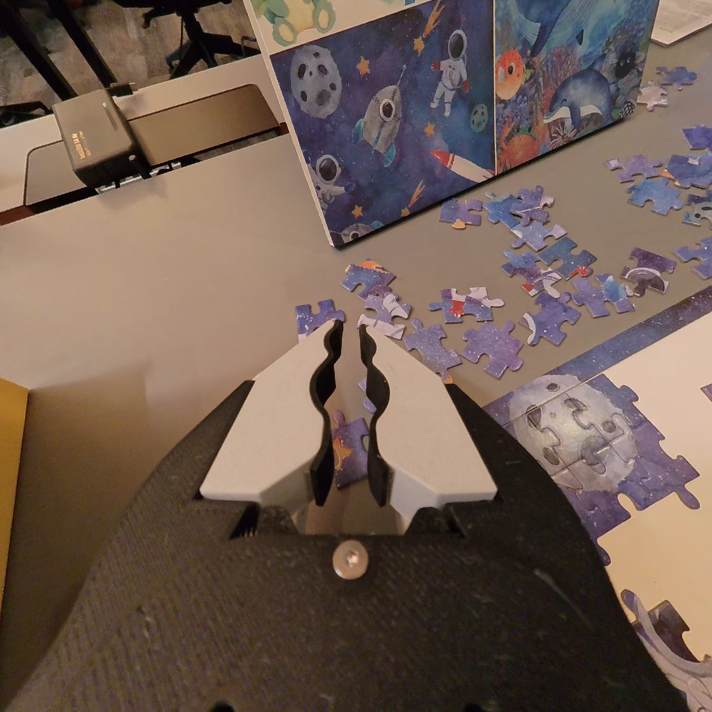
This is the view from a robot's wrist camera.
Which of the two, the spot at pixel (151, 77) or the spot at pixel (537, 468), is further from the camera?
spot at pixel (151, 77)
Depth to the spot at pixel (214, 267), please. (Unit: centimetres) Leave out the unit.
23.5
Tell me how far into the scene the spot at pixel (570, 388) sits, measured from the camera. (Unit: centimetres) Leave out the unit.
17.6
